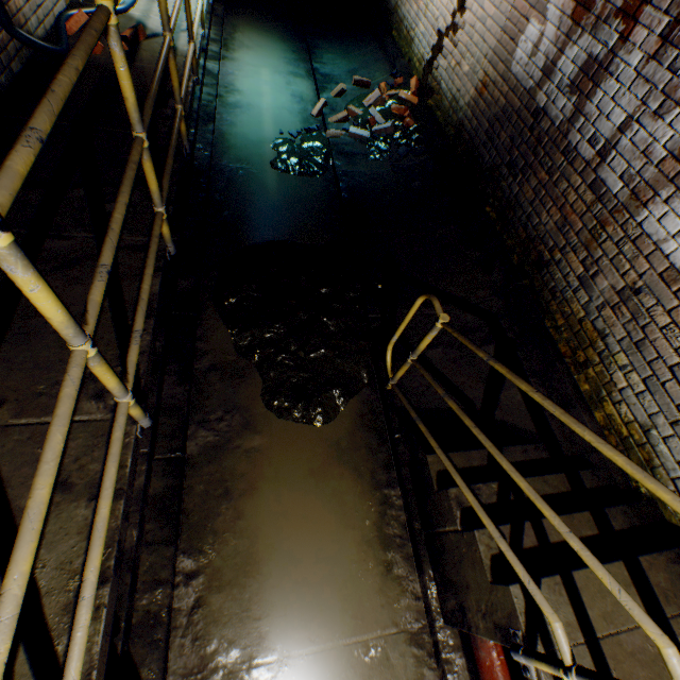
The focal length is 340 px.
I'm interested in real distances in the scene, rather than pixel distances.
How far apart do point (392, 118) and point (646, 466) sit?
5.48m

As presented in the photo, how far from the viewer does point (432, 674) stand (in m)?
2.22

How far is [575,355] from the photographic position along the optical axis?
286 centimetres

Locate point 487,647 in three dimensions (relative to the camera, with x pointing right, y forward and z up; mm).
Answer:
(834, 1926, -1742)

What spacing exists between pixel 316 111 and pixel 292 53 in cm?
232

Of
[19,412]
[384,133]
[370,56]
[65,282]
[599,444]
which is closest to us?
[599,444]

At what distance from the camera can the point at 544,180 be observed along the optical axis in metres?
3.14

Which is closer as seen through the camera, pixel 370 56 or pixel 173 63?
pixel 173 63

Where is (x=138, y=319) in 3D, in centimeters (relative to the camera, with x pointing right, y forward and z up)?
(-101, 171, 10)

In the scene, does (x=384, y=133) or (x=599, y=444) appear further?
(x=384, y=133)

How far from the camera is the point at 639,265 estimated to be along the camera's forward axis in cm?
238

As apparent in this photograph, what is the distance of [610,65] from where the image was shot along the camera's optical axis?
254 centimetres

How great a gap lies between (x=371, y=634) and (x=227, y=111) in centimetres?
647

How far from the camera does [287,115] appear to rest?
5.49m

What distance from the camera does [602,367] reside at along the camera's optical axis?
2.64 m

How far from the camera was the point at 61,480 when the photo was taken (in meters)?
1.52

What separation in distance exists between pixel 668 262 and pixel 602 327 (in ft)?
1.95

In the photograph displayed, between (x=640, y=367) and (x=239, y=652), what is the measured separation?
3230 millimetres

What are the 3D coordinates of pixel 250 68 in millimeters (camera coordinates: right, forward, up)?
(-1598, 6051, 4831)

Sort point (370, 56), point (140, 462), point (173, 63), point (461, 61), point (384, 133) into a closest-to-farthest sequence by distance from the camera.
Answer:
1. point (140, 462)
2. point (173, 63)
3. point (461, 61)
4. point (384, 133)
5. point (370, 56)

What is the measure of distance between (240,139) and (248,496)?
472 cm

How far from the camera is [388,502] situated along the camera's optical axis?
2.72 m

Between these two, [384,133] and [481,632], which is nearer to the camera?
[481,632]
